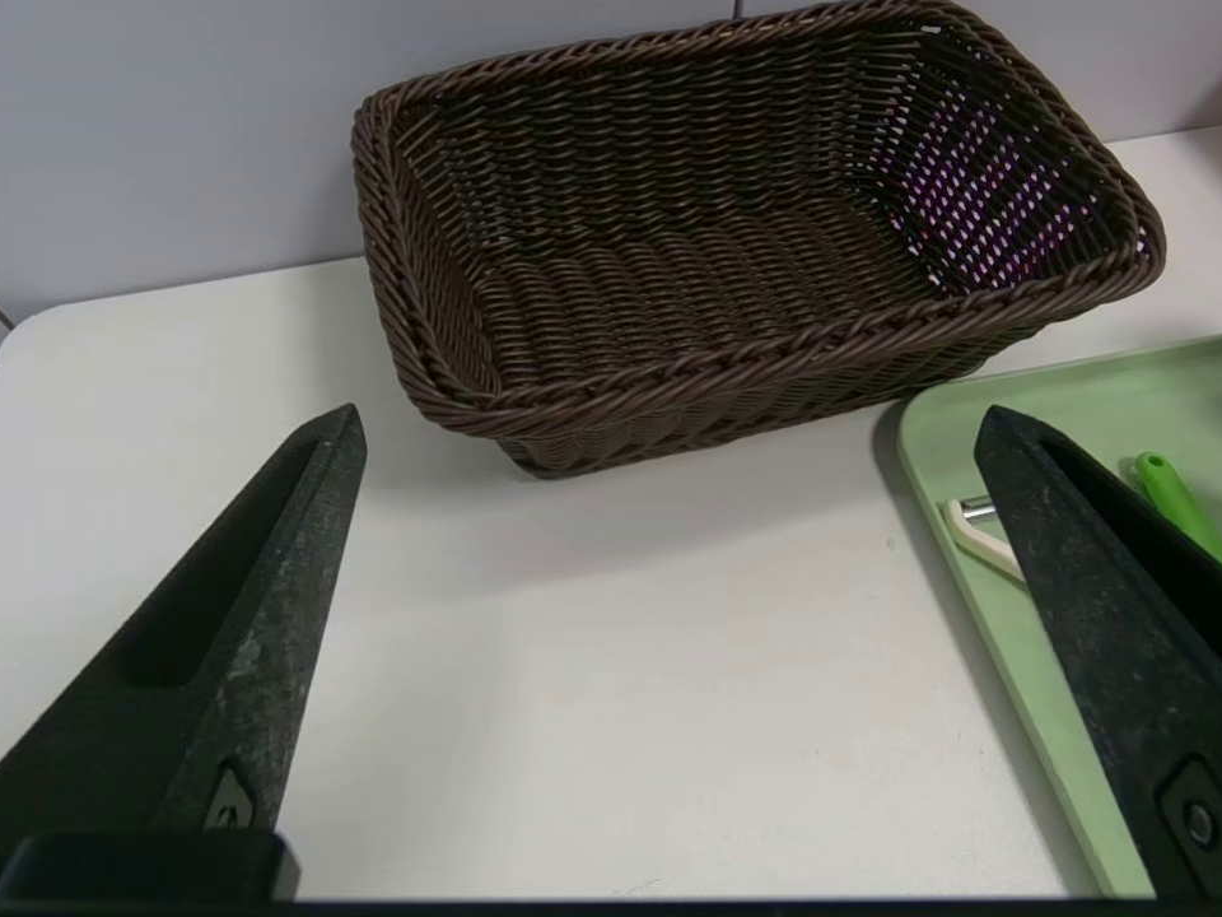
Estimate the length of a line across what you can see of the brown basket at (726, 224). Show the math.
Physical span ≈ 29.8 cm
Edge pixels: (377, 299), (1103, 147)
Span in pixels = sqrt((1103 - 377)^2 + (299 - 147)^2) = 742 px
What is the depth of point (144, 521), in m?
0.370
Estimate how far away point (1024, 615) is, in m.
0.327
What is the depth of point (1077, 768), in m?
0.297
